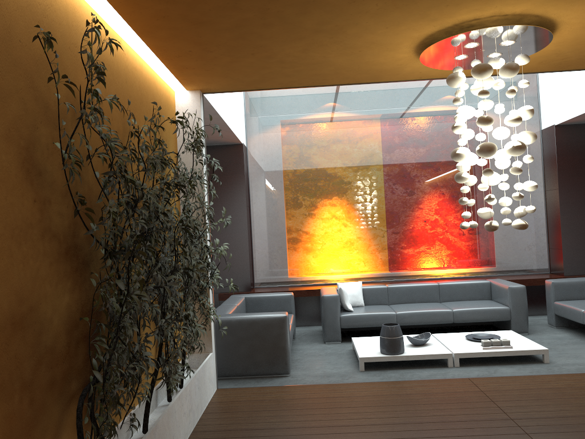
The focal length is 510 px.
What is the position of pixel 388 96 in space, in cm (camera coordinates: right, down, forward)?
(163, -210, 863)

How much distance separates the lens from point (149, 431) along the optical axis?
10.0 feet

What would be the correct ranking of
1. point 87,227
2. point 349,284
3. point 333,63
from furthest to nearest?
point 349,284 > point 333,63 > point 87,227

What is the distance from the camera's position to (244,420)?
13.7 ft

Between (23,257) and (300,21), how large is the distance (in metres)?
2.35

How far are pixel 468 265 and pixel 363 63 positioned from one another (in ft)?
16.9

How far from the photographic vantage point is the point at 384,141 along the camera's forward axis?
862 centimetres

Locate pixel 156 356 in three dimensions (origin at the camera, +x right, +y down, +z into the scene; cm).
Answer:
(-108, 108, 402)

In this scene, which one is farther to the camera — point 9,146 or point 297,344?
point 297,344

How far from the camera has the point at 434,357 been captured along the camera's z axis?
17.9 ft

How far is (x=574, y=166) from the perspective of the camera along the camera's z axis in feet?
26.3

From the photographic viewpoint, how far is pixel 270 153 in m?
8.68

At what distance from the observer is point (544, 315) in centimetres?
799

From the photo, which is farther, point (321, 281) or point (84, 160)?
point (321, 281)

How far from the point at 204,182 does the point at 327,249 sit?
3992 mm

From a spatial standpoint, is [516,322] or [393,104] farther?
[393,104]

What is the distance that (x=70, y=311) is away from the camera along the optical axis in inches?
104

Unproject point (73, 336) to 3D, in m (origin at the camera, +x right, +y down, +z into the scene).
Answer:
(-1.15, 0.62, 2.66)

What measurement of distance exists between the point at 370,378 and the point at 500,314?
2526 mm

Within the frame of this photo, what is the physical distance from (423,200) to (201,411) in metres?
5.51

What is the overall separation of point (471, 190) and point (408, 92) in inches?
78.0

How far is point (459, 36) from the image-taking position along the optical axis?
3752mm

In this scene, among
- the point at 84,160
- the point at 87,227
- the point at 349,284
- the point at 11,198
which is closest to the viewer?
the point at 11,198
